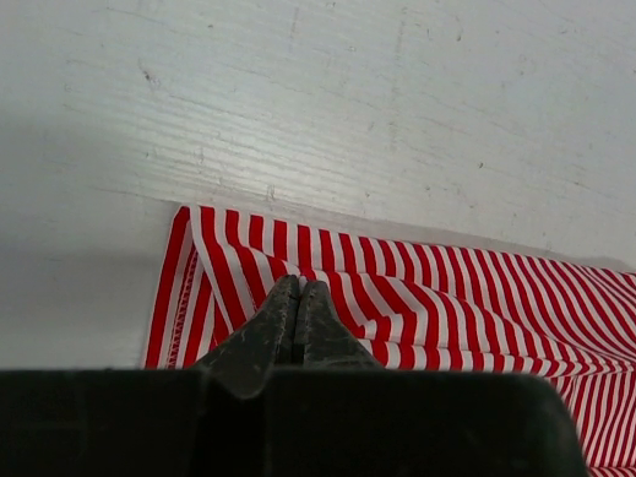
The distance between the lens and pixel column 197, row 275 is 19.1cm.
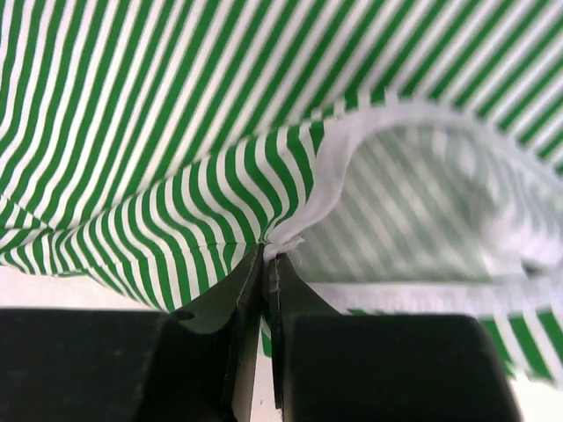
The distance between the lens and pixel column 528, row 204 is 13.6cm.
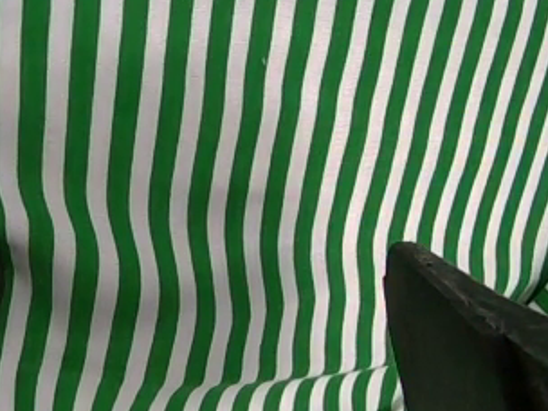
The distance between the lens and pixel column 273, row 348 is 19.0cm.
